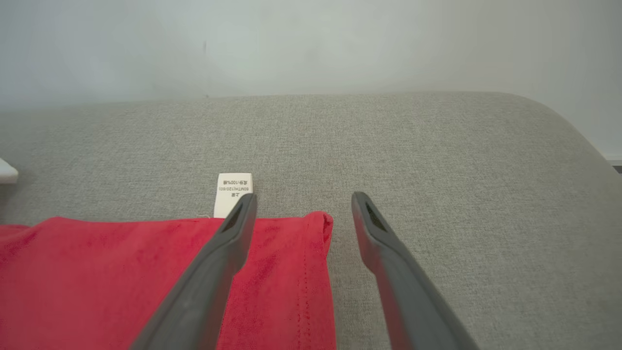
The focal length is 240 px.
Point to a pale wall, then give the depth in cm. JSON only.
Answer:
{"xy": [311, 44], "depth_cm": 35.9}

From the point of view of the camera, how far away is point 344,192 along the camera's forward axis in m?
0.17

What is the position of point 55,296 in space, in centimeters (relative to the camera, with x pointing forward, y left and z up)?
(12.8, 14.8, -6.0)

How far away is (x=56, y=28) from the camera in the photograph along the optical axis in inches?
13.23

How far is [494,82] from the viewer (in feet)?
1.30

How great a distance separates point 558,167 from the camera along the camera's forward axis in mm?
190

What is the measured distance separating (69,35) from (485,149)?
0.58 m

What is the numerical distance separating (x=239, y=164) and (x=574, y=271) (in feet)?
0.79

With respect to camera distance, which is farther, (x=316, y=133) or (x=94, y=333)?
(x=316, y=133)

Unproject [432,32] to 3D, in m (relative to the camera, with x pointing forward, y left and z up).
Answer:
(0.341, -0.176, 0.235)

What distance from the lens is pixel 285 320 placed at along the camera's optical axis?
11.9 centimetres

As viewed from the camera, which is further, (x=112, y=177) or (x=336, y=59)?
(x=336, y=59)

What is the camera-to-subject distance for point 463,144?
20.4cm

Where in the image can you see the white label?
(233,191)

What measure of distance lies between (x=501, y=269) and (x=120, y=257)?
23.2cm

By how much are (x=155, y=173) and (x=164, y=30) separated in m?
0.29

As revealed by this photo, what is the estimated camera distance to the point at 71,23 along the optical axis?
0.33 meters

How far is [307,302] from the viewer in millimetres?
124
